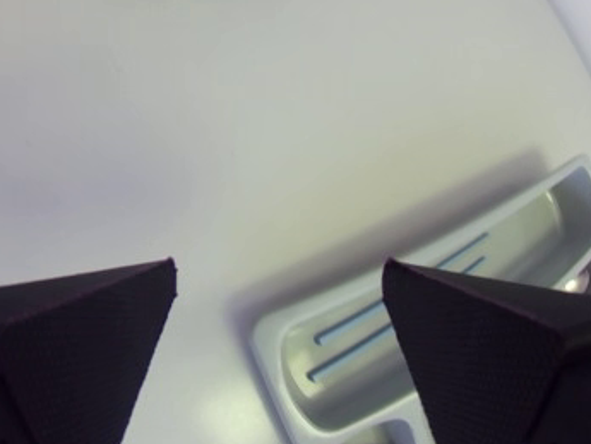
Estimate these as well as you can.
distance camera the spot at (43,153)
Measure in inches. 8.0 in.
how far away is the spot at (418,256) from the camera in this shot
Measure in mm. 230 mm.
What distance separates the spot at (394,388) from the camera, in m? 0.230 m.
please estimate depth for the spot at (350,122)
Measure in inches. 11.2 in.
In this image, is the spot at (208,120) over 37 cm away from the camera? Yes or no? No.
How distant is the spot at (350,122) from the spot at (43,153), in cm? 21.7 cm.
